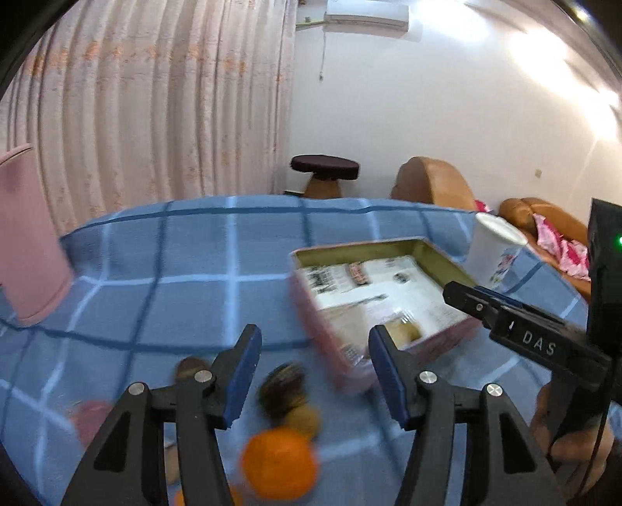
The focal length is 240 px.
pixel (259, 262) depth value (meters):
0.30
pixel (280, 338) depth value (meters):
0.22
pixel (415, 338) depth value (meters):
0.20
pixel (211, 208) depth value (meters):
0.31
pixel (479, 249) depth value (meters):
0.30
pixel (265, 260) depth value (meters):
0.30
